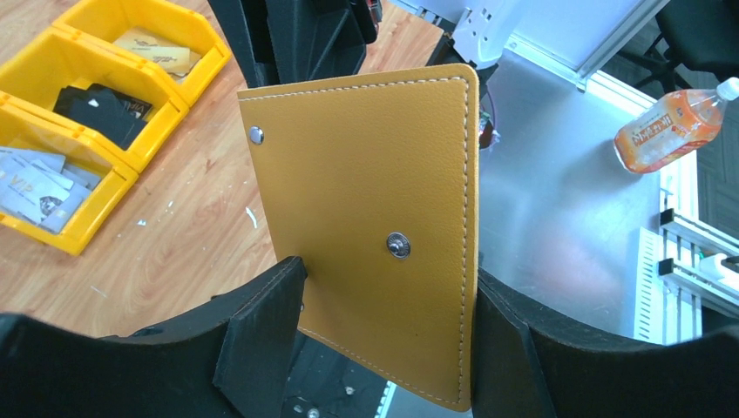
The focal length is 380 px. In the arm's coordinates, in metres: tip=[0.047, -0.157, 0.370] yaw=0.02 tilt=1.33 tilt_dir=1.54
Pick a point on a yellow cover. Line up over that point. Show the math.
Yellow cover: pixel (365, 156)
Spot straight below the gripper: (374, 259)
Offset right in the picture ≈ -0.014 m
Offset up in the picture ≈ 0.014 m
Picture right, in the arm's axes = (cos(yaw), sin(yaw)) = (cos(0.02), sin(0.02)) = (1.000, 0.020)
Picture up, in the arm's axes = (-sin(yaw), cos(yaw)) = (-0.020, 1.000)
Move = offset right × picture right + offset up × picture up = -0.014 × (1.000, 0.020) + 0.014 × (-0.020, 1.000) = (-0.014, 0.014) m
Target = tip + move = (0.047, -0.157) + (-0.014, 0.014) = (0.033, -0.143) m
Distance to move = √((-0.014)² + 0.014²) = 0.01980 m
Lined up before the move (within 0.02 m)? 0.01980 < 0.02, so yes
